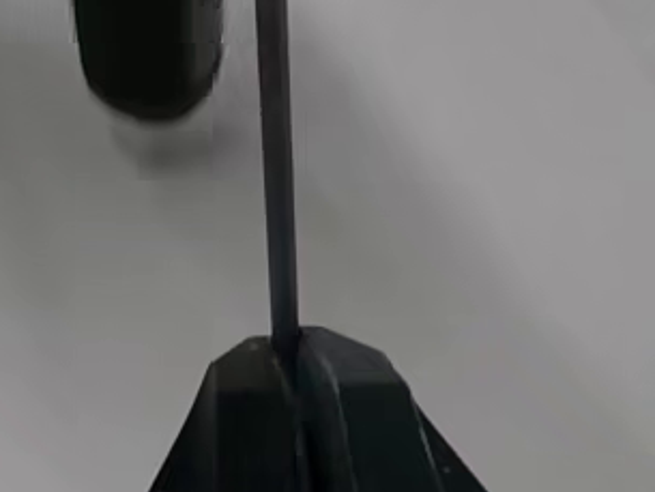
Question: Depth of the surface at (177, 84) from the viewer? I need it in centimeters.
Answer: 18.4 centimeters

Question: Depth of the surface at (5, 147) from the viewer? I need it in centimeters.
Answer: 20.9 centimeters

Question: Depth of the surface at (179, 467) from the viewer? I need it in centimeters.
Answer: 7.2 centimeters

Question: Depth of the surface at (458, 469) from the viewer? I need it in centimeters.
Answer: 7.2 centimeters

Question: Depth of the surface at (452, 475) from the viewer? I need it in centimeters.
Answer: 7.1 centimeters

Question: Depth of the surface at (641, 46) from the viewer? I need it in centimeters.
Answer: 27.2 centimeters

